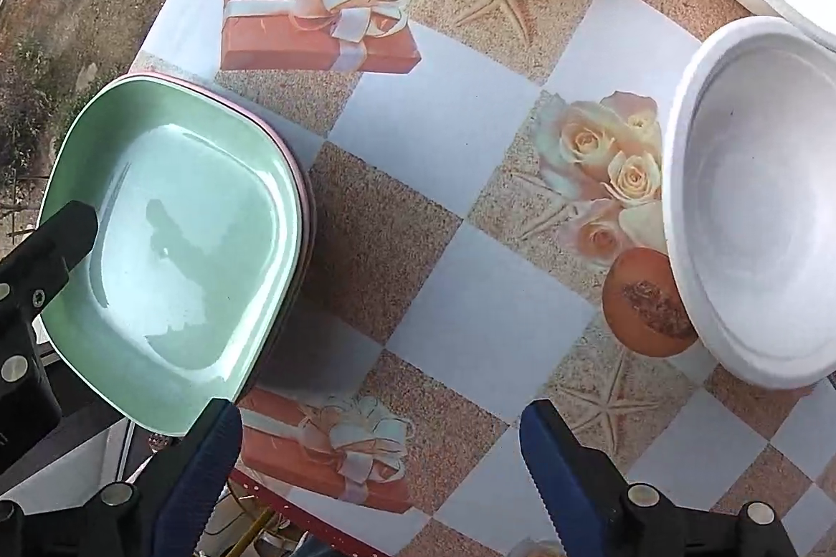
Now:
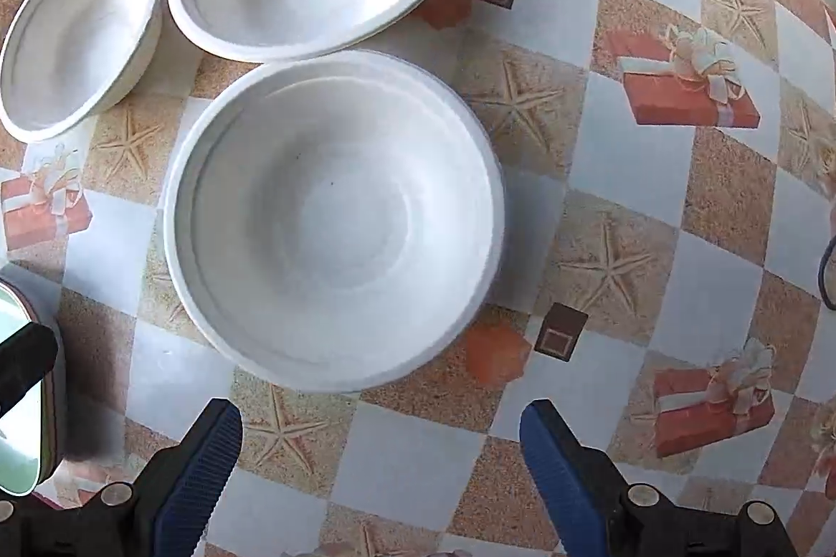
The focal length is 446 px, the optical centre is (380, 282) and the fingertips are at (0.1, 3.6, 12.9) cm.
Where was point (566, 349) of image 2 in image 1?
out of view
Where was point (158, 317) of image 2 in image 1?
[502, 229]
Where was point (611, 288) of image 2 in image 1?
out of view
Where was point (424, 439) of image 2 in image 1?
[727, 436]
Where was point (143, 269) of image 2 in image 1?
[501, 159]
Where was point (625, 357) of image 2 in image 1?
out of view
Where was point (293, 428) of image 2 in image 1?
[623, 403]
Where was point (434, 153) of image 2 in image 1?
out of view
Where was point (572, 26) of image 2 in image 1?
out of view
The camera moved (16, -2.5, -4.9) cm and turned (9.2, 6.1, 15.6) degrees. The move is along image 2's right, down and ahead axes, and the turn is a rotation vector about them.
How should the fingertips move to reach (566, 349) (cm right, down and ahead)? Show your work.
Same point in image 1: out of view, so can't triangulate
Depth ≈ 21.4 cm
Right of the camera ≈ 9.6 cm
Down from the camera ≈ 3.5 cm
Offset = (right, down, depth) - fingertips = (9.6, 3.5, 21.4) - (0.1, 3.6, 12.9) = (9.5, -0.1, 8.5) cm
Between the fingers? no
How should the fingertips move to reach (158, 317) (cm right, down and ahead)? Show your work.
Same point in image 1: (502, 229)
Lens distortion: too large to triangulate
Depth ≈ 23.7 cm
Right of the camera ≈ -13.0 cm
Down from the camera ≈ 2.1 cm
Offset = (right, down, depth) - fingertips = (-13.0, 2.1, 23.7) - (0.1, 3.6, 12.9) = (-13.1, -1.5, 10.8) cm
Between the fingers? no
